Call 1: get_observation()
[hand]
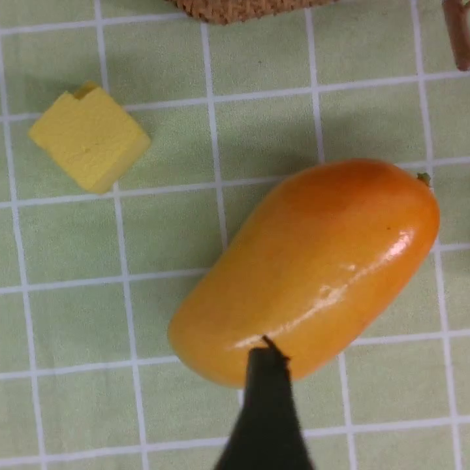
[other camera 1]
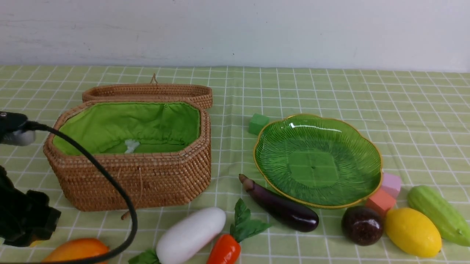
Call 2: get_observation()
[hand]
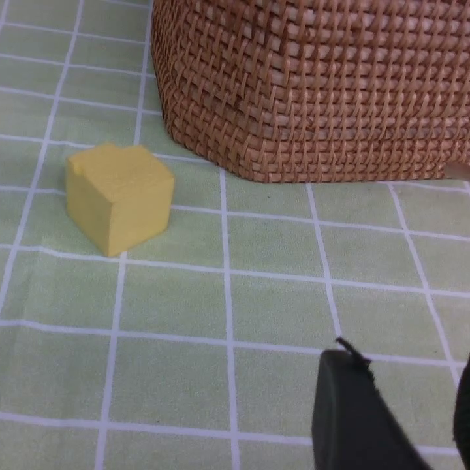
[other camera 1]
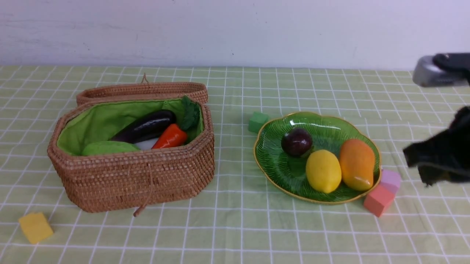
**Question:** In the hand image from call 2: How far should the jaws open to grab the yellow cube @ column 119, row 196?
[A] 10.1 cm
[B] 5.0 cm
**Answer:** B

